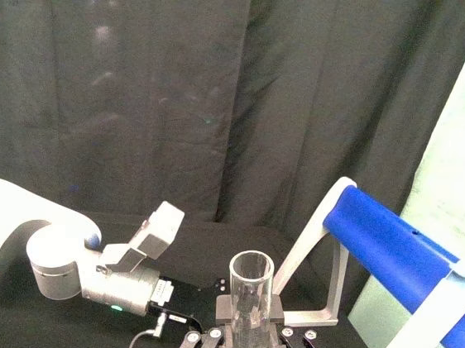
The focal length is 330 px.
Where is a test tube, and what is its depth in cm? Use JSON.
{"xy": [251, 266], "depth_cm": 15.8}
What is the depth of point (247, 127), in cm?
77.3
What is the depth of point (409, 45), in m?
0.71
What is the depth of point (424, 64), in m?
0.73
